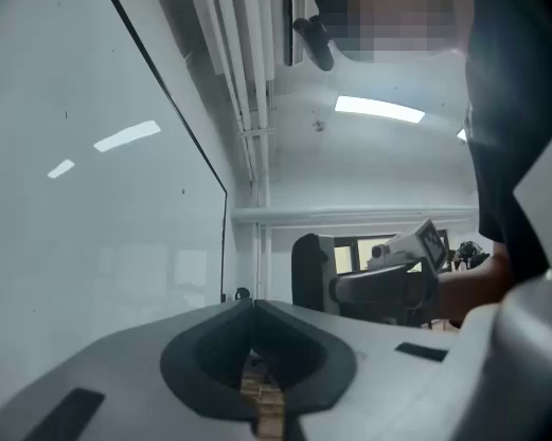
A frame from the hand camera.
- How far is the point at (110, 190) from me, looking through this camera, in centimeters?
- 18.8 centimeters
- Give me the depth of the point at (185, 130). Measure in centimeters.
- 44.8 centimeters
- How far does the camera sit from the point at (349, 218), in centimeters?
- 247.0 centimeters
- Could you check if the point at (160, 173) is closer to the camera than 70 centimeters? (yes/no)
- yes
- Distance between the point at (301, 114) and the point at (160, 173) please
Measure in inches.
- 96.9 inches
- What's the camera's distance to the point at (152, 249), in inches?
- 11.7 inches
